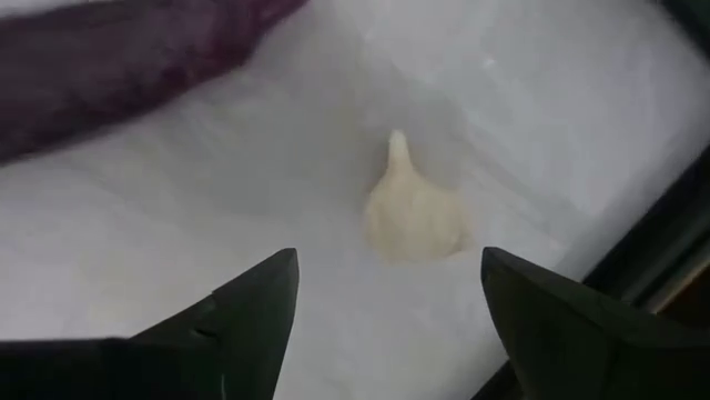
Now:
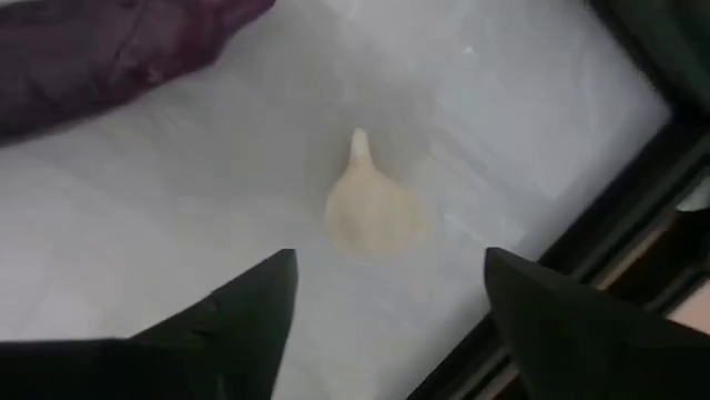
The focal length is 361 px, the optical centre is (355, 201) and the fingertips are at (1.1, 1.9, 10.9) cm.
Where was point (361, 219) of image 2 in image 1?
[399, 227]
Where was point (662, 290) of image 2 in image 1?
out of view
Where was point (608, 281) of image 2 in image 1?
[662, 305]
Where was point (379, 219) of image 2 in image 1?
[418, 228]
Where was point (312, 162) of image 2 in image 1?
[348, 168]
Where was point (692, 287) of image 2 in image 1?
out of view
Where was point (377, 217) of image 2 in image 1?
[416, 225]
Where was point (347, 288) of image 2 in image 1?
[385, 299]
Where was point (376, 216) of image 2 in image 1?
[415, 224]
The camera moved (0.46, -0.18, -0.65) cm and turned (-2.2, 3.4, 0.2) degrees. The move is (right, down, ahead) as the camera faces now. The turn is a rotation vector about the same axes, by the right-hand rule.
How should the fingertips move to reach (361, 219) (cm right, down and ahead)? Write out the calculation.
Match in image 1: (399, 227)
Lens distortion: small, but the parallax is too slight for a reliable depth
Depth by eye ≈ 13.3 cm
Right of the camera = (x - centre x) × depth / focal length = (361 - 355) × 13.3 / 361 = 0.2 cm
Down from the camera = (y - centre y) × depth / focal length = (219 - 201) × 13.3 / 361 = 0.7 cm
From the fingertips = (right, down, depth) - fingertips = (0.2, 0.7, 13.3) - (1.1, 1.9, 10.9) = (-0.9, -1.2, 2.4) cm
Between the fingers? no
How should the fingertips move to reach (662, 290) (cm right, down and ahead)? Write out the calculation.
Match in image 1: out of view, so can't triangulate
Depth by eye ≈ 17.7 cm
Right of the camera ≈ 15.3 cm
Down from the camera ≈ 4.4 cm
From the fingertips = (right, down, depth) - fingertips = (15.3, 4.4, 17.7) - (1.1, 1.9, 10.9) = (14.2, 2.5, 6.8) cm
Between the fingers? no
